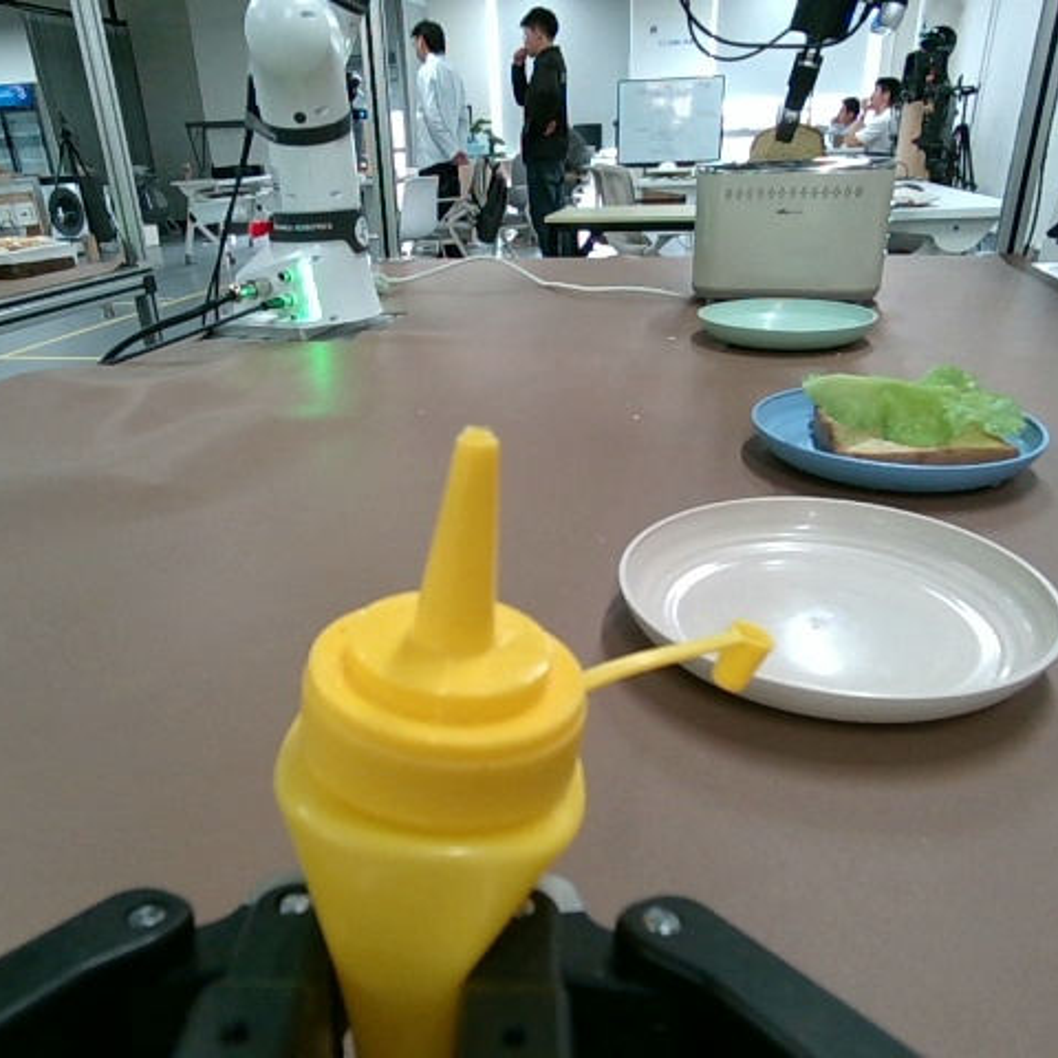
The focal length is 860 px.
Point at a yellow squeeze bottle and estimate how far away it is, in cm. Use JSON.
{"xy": [428, 776], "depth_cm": 9.7}
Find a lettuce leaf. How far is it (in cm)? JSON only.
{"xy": [922, 413], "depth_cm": 58.9}
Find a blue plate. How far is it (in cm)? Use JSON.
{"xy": [785, 413], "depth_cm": 67.0}
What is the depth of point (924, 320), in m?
1.048
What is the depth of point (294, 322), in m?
1.096
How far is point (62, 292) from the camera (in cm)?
173.9
